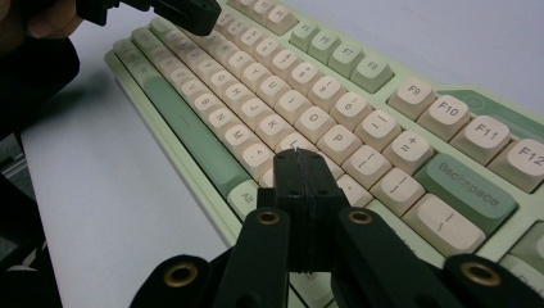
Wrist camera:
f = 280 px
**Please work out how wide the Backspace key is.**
18 millimetres.

